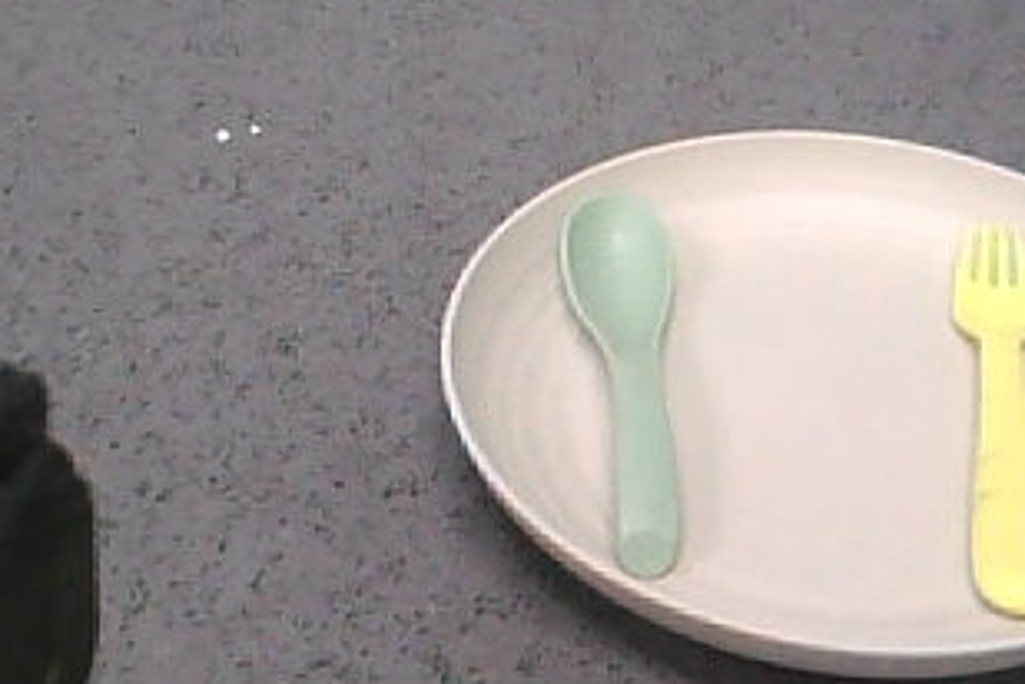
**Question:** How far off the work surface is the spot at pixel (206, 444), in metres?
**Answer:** 0.000 meters

